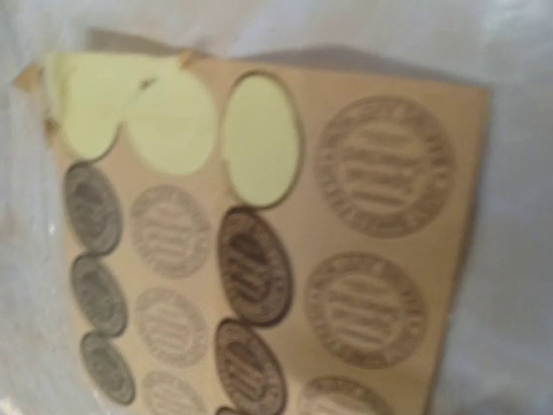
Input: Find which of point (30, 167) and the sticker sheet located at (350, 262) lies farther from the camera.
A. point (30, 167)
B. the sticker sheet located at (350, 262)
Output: A
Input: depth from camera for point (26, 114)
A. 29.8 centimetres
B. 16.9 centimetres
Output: B
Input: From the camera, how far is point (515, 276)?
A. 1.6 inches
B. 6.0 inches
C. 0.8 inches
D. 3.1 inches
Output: D
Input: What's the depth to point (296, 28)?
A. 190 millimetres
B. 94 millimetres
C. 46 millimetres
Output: B
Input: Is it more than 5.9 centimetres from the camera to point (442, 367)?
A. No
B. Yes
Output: B
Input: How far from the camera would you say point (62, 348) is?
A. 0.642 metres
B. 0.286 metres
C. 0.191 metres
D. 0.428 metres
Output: C
